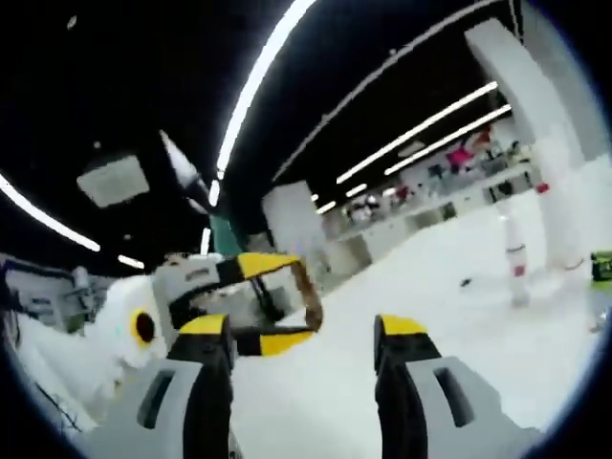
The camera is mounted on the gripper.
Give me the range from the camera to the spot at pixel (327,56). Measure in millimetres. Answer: 1849
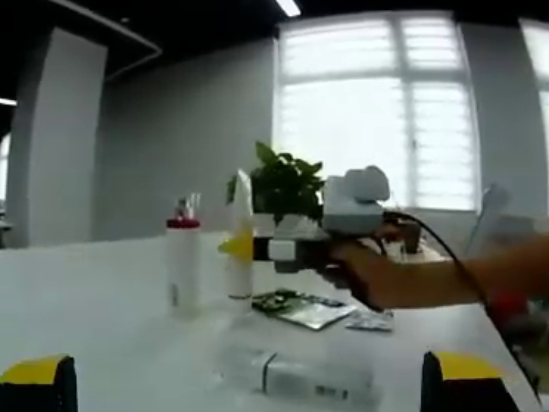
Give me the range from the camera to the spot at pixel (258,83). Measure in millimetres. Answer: 2635
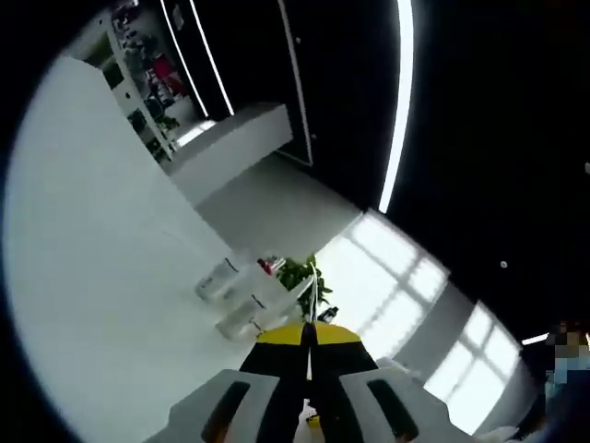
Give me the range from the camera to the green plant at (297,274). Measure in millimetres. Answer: 1050
